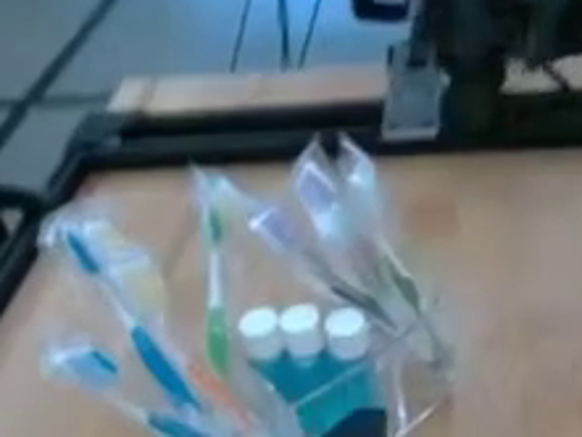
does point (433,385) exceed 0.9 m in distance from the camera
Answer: no
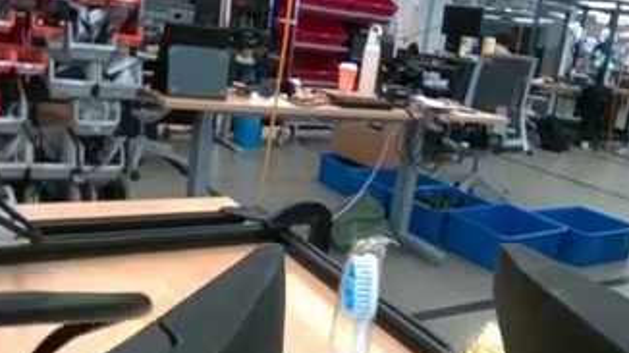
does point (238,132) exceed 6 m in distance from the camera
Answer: no
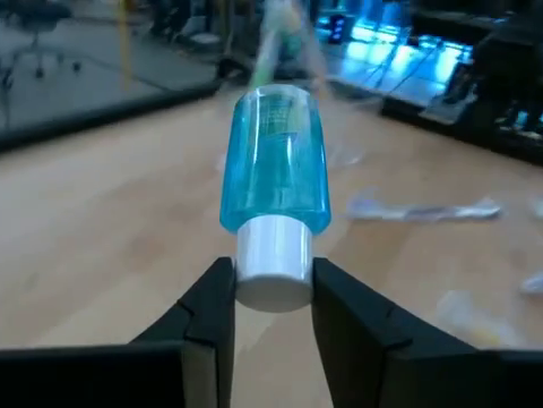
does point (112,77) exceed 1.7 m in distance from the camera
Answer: yes
